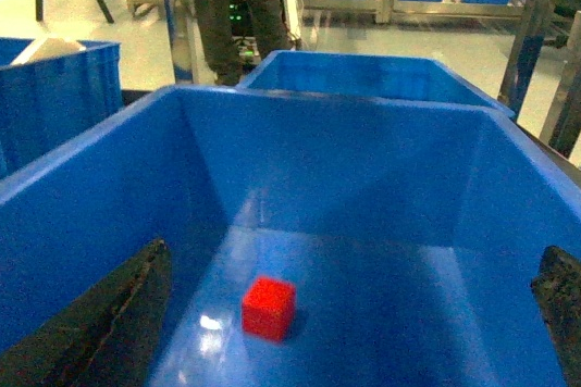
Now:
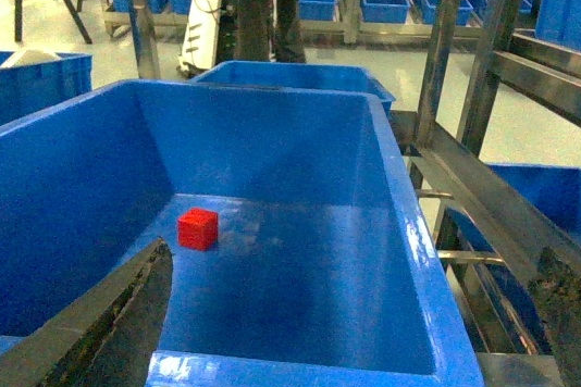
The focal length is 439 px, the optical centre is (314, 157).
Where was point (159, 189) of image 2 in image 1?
[209, 222]
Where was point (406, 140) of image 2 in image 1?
hidden
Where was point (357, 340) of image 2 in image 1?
out of view
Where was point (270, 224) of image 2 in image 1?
[356, 279]
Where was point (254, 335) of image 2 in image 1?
out of view
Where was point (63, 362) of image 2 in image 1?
on the gripper
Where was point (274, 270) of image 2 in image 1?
[378, 356]
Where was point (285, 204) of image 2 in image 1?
[369, 245]
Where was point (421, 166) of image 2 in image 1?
hidden
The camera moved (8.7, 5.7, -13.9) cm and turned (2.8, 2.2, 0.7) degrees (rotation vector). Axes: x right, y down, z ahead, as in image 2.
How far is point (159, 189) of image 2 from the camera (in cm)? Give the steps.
Same point in image 1: (209, 222)
Lens distortion: small
Corrected for the turn = (209, 222) rotated by (-2.8, -2.2, -0.7) degrees = (191, 246)
Parallax in y = 246 - 189 = 57 px
Pixels from centre = 246 - 157 = 89 px
Depth = (focal length * move down - pixels from centre * move ahead) / parallax = (439 * 5.7 - 89 * (-13.9)) / 57 = (2502.3 - (-1237.1)) / 57 = 3739.4 / 57 = 65.6 cm
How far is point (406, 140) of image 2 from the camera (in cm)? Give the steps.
Same point in image 1: hidden, so can't triangulate
Estimated depth ≈ 106.4 cm
